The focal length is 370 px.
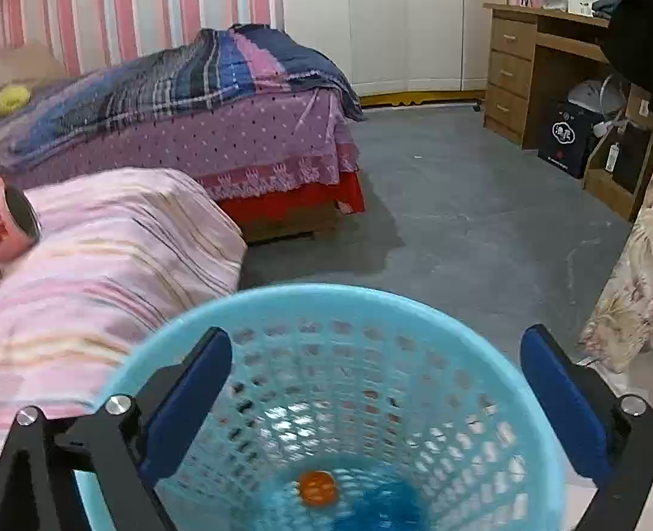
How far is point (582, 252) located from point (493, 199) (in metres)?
0.413

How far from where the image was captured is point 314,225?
1.104 meters

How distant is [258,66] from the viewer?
2.914 feet

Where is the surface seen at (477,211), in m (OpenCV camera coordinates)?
(0.533, -0.187, 1.230)

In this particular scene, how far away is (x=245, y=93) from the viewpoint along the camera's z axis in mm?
816

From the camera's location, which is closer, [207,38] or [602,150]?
[602,150]

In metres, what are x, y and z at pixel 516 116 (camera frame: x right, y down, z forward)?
(0.969, -0.758, 1.616)

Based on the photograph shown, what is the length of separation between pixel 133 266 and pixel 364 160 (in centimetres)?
142.7

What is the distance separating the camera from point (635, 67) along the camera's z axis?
0.733m

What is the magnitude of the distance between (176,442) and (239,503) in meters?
0.302

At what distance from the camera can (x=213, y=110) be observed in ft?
2.664

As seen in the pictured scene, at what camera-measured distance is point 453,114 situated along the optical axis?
2.105 meters

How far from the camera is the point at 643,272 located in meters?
0.471

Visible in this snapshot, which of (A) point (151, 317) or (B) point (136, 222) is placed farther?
(B) point (136, 222)

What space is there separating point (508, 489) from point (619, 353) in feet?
2.084

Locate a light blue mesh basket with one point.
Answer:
(433,338)

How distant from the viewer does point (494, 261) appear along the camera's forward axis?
1.015 meters
